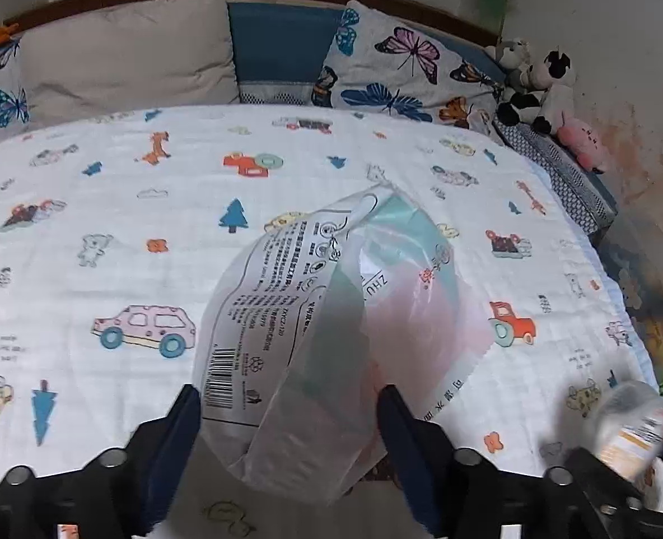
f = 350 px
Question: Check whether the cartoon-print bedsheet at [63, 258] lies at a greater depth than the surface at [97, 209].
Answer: nope

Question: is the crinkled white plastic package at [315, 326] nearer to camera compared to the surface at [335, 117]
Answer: yep

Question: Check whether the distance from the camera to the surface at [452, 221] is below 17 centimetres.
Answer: nope

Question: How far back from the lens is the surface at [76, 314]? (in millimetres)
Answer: Around 144 millimetres.

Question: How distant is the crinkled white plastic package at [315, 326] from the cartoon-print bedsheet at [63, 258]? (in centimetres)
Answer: I get 16.6 centimetres.

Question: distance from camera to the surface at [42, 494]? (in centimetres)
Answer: The depth is 4.5 centimetres.

